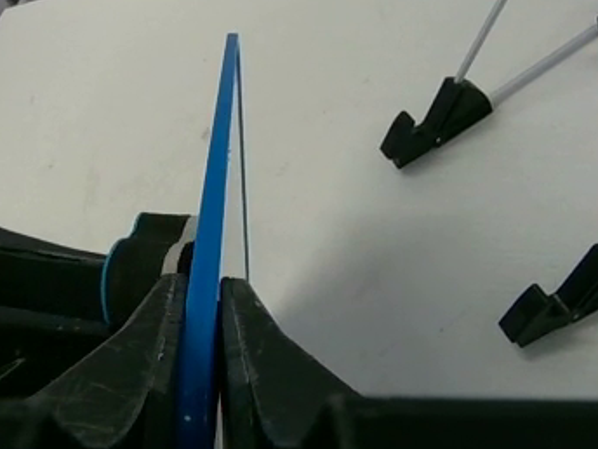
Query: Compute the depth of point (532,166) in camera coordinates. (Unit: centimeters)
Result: 42.7 cm
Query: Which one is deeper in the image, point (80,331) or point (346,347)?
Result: point (346,347)
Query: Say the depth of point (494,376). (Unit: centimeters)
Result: 37.2 cm
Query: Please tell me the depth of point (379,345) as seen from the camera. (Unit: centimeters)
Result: 40.8 cm
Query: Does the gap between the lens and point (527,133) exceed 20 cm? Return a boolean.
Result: true
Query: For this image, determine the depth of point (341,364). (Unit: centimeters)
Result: 41.2 cm
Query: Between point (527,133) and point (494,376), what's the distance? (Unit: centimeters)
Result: 15.6 cm
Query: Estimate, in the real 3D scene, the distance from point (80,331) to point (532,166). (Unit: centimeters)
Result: 33.3 cm
